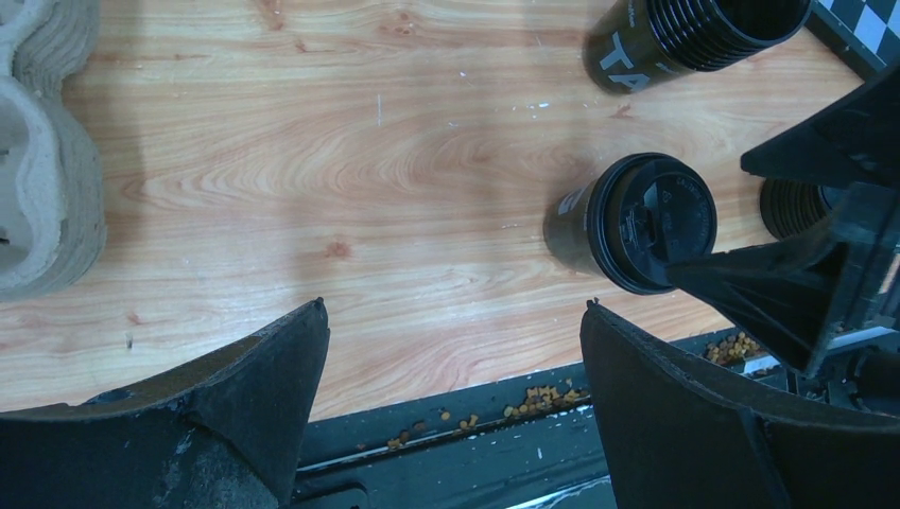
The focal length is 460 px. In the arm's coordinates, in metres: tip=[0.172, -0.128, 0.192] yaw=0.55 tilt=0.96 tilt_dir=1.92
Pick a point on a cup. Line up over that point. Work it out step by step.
Cup: at (660, 39)
Where the gripper would land: (380, 291)
Offset right in the picture ≈ 0.162 m
Offset up in the picture ≈ 0.165 m
Picture right, in the arm's axes = (cos(yaw), sin(yaw)) = (cos(0.55), sin(0.55)) = (0.853, 0.523)
Picture up, in the arm's axes = (-sin(yaw), cos(yaw)) = (-0.523, 0.853)
Move = offset right · picture right + offset up · picture up = 0.162 · (0.853, 0.523) + 0.165 · (-0.523, 0.853) = (0.052, 0.225) m
New position = tip + move = (0.172, -0.128) + (0.052, 0.225) = (0.224, 0.097) m
Length of the move = √(0.052² + 0.225²) = 0.231 m
Lined up before the move (within 0.02 m)? 0.231 ≥ 0.02, so no
